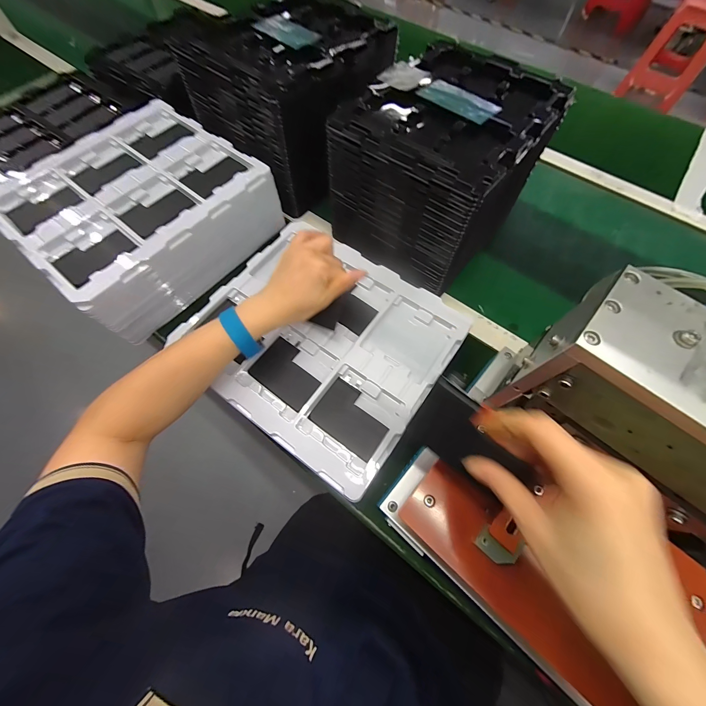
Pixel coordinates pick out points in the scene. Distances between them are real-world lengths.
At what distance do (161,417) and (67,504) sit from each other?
0.10 m

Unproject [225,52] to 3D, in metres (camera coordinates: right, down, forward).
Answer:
(-0.183, -0.431, 0.430)

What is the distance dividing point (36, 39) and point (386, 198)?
1211mm

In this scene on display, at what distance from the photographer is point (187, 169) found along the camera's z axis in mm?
464

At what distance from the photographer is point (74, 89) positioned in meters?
0.57

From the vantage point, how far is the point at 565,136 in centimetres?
70.0

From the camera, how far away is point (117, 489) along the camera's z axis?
256 mm

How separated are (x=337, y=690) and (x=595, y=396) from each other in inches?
10.45

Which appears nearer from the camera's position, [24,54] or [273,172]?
[273,172]

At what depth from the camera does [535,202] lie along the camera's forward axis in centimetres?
59.0

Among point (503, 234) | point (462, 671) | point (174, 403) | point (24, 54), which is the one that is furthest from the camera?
point (24, 54)

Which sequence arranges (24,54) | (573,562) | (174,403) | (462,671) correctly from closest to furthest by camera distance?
(573,562)
(174,403)
(462,671)
(24,54)

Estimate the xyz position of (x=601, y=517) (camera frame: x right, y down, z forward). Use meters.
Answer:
(0.120, 0.080, 0.146)

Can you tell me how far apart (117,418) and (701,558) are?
537 millimetres

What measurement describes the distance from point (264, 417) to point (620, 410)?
32.5cm

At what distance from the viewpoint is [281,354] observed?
400mm

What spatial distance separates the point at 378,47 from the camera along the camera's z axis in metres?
0.46

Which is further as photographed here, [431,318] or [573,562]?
[431,318]

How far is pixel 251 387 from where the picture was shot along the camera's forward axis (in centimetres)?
37.8

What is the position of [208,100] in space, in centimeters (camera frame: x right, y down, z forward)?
(-22.8, -39.7, 47.2)

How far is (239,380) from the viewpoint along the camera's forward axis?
0.38m

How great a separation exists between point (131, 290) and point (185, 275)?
7.3 centimetres

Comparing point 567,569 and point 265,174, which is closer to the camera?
point 567,569
